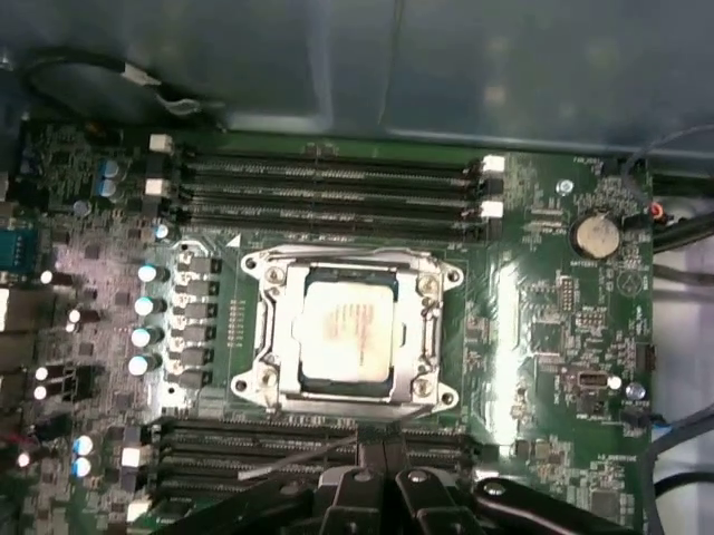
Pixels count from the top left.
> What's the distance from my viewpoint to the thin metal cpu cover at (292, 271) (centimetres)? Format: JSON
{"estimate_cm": 19.9}
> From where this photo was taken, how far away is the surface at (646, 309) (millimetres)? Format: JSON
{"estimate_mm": 208}
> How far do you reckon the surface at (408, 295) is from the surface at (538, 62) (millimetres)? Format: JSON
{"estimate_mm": 103}
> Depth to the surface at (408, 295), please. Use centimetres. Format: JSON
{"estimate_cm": 19.9}
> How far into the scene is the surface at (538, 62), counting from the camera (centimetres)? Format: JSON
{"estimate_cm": 14.4}
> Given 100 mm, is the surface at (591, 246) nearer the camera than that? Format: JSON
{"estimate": false}
